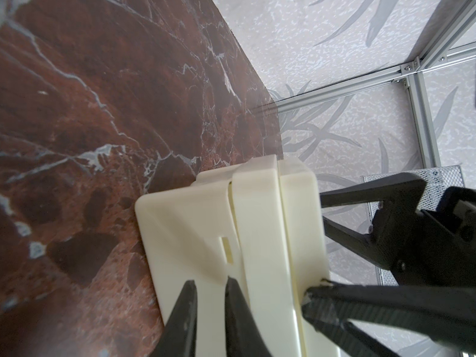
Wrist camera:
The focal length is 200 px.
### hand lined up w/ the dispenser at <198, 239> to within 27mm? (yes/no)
yes

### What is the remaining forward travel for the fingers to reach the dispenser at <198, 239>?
19mm.

